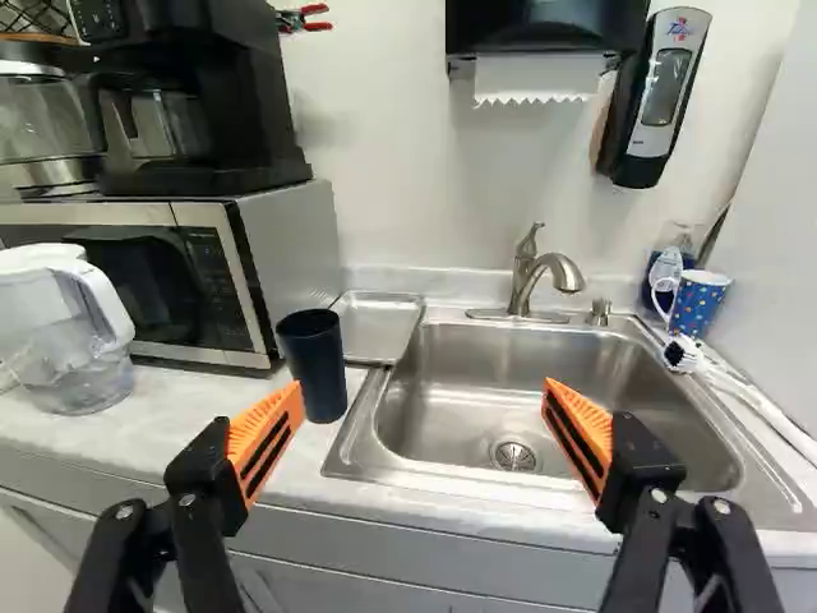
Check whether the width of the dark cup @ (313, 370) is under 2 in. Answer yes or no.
no
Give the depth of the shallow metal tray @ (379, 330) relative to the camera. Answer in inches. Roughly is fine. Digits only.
29
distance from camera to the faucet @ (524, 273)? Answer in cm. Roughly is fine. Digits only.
70
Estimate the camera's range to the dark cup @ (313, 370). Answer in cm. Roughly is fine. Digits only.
44
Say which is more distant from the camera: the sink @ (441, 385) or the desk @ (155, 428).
sink
